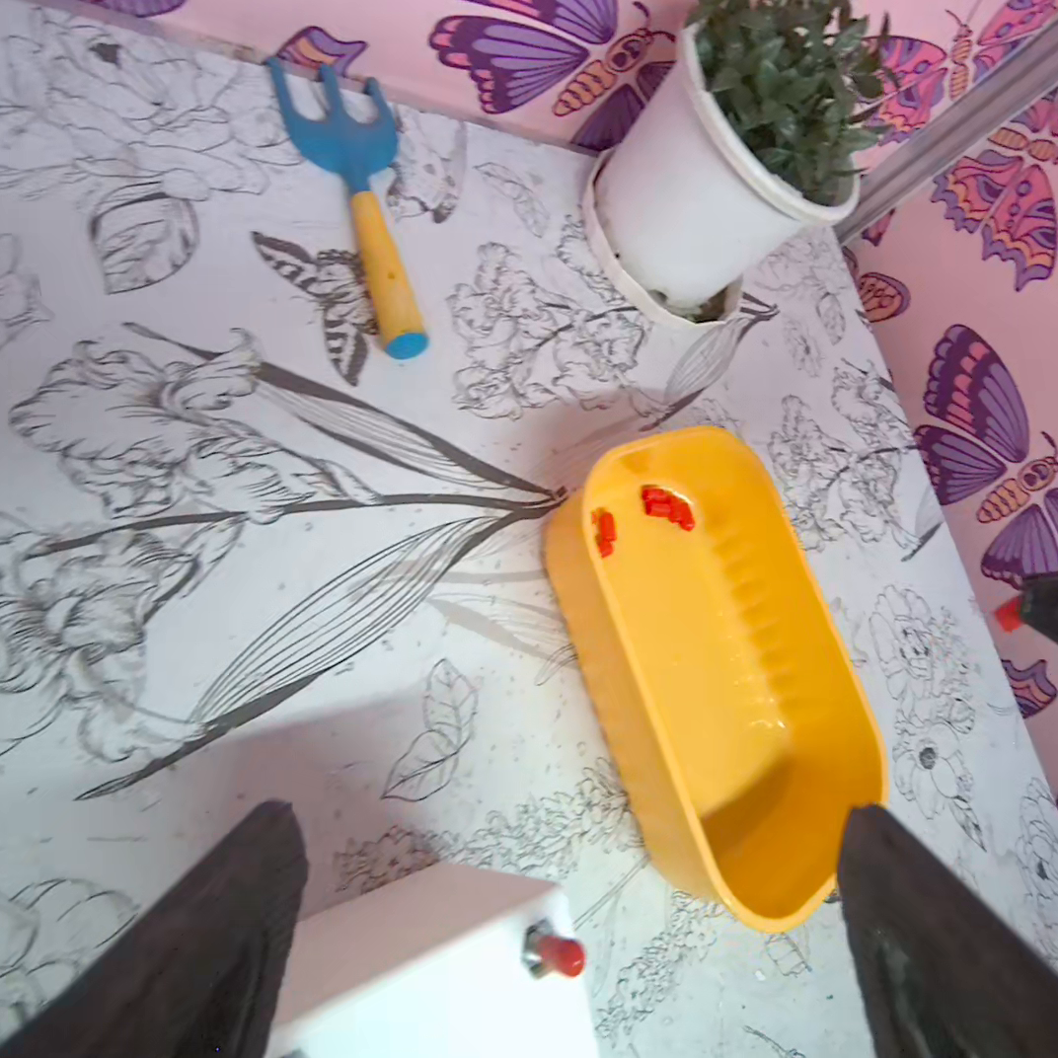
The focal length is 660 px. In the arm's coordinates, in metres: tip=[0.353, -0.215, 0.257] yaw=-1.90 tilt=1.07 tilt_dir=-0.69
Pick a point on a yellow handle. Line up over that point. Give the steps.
Yellow handle: at (401, 323)
Spot straight below the gripper: (260, 846)
Gap right in the picture: about 0.018 m
Gap up in the picture: about 0.245 m
Picture right, in the arm's axes = (cos(yaw), sin(yaw)) = (cos(-1.90), sin(-1.90)) = (-0.323, -0.946)
Picture up, in the arm's axes = (-sin(yaw), cos(yaw)) = (0.946, -0.323)
Move = gap right * picture right + gap up * picture up = 0.018 * (-0.323, -0.946) + 0.245 * (0.946, -0.323) = (0.226, -0.096) m
New position = tip + move = (0.353, -0.215) + (0.226, -0.096) = (0.579, -0.311) m
Distance to move = sqrt(0.226^2 + (-0.096)^2) = 0.246 m
Already lined up (within 0.02 m)? 0.246 >= 0.02, so no
